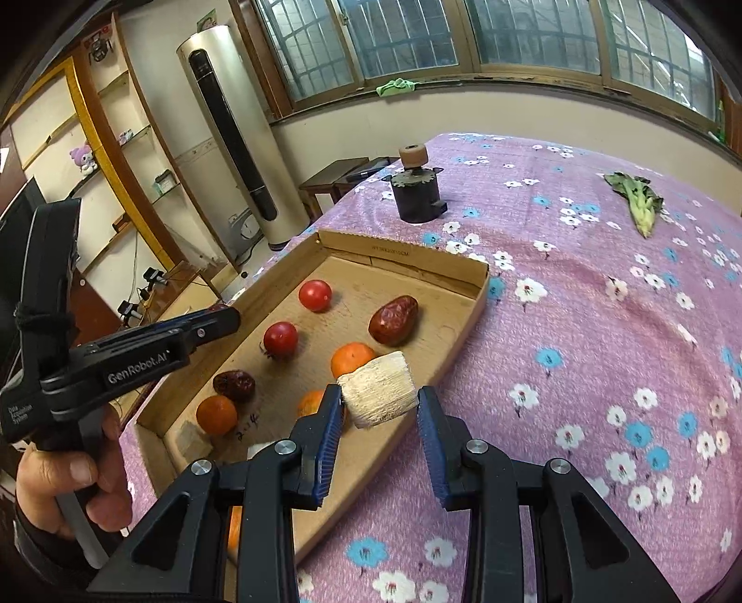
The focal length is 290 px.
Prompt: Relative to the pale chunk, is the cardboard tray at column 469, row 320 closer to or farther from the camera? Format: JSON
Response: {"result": "farther"}

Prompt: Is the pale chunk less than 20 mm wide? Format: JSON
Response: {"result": false}

